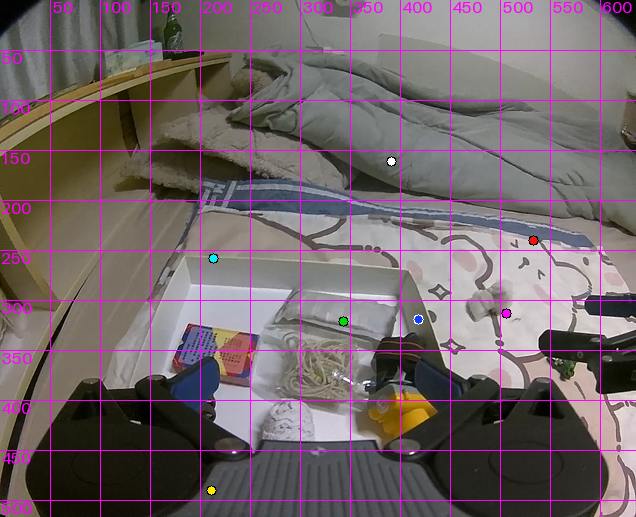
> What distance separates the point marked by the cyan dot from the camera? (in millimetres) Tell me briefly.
It's 383 mm away.
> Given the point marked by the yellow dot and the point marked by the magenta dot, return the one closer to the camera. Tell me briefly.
The nearer one is the point marked by the yellow dot.
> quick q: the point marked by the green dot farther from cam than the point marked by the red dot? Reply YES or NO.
NO
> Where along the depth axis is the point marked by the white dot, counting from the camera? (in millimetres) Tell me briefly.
Approximately 614 mm.
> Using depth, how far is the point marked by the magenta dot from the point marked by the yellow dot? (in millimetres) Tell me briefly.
Roughly 485 mm.
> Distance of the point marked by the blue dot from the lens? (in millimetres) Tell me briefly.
Roughly 369 mm.
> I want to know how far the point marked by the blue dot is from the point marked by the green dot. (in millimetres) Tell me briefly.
I get 101 mm.
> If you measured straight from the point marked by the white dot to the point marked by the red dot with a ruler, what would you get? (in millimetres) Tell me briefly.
Somewhere around 364 mm.
